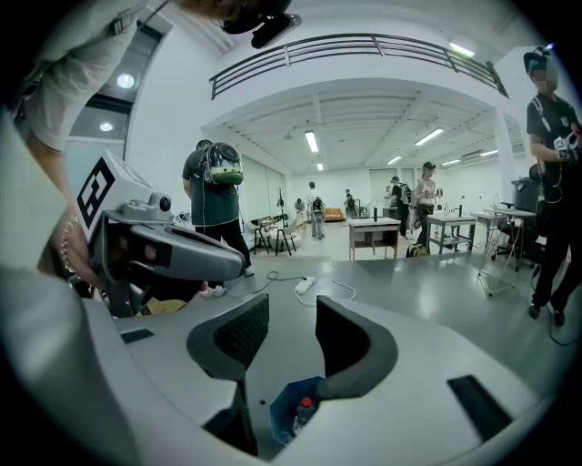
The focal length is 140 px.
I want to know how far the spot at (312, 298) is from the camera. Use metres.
1.090
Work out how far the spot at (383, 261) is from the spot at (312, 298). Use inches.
42.1
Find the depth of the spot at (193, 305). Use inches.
41.4
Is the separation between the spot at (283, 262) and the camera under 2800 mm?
yes
